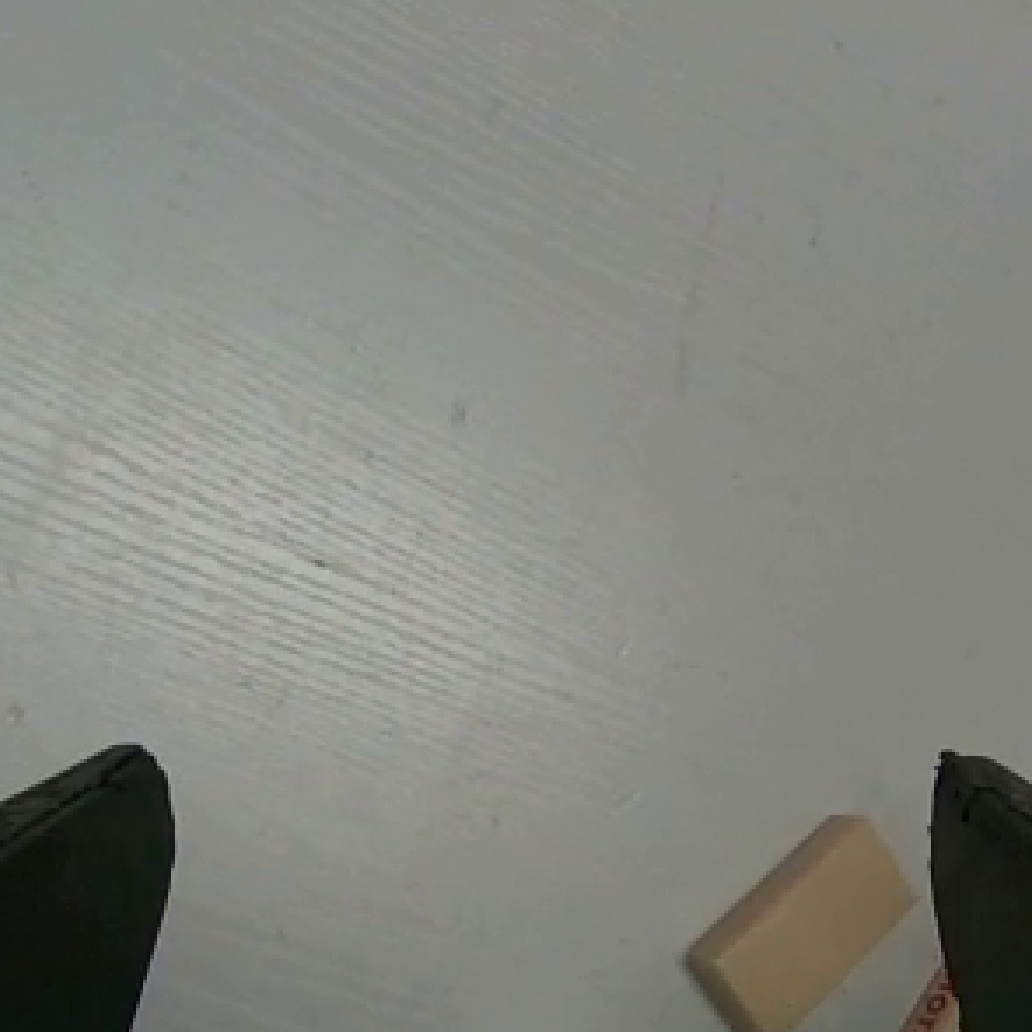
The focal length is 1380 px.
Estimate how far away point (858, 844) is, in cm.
36.6
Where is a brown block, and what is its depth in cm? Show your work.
Location: (809, 921)
Edges: (720, 1006), (887, 851)
Apparent size = √((887 − 720)² + (1006 − 851)²) = 228 px
Actual size ≈ 6.2 cm
Distance = focal length × actual size / apparent size = 1380 × 6.2 / 228 = 37.5 cm
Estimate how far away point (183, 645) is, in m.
0.31
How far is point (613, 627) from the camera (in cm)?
35.6
